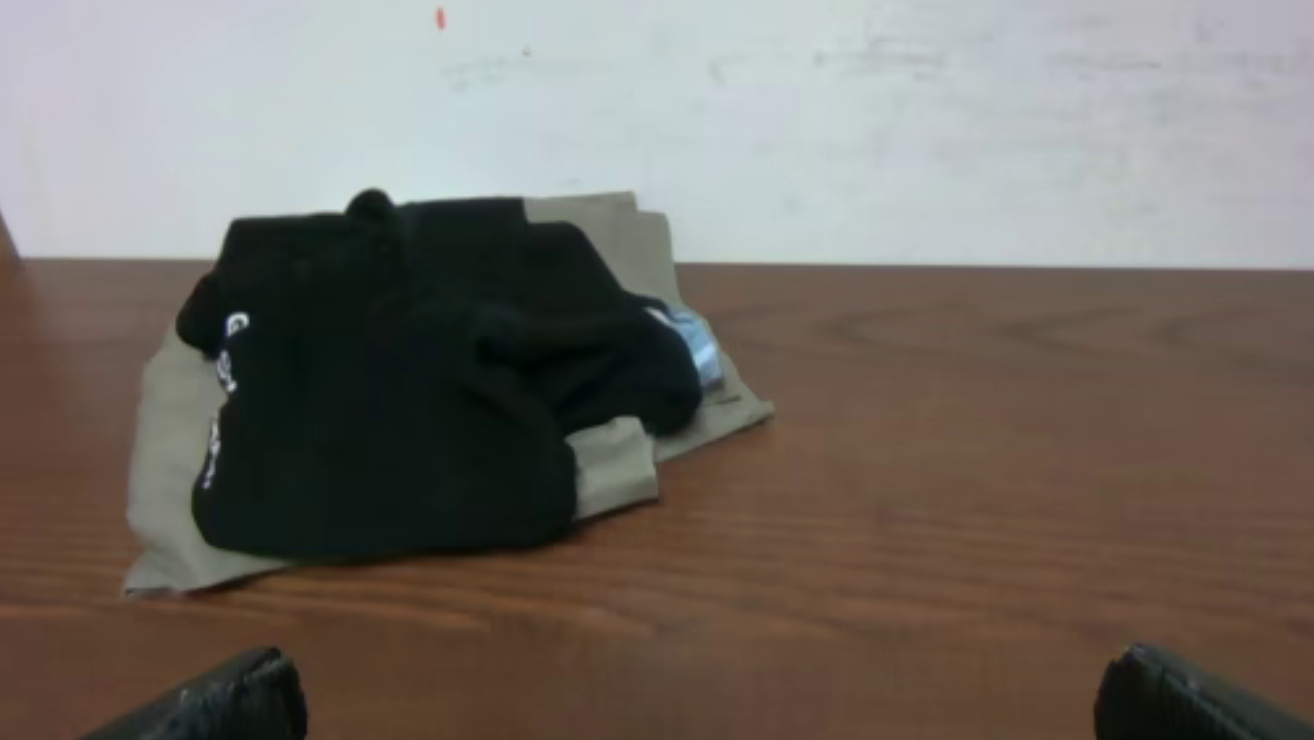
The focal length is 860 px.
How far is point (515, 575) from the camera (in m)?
0.34
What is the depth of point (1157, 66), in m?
0.53
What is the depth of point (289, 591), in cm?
33.8
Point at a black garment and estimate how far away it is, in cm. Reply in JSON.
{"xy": [428, 334], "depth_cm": 35.7}
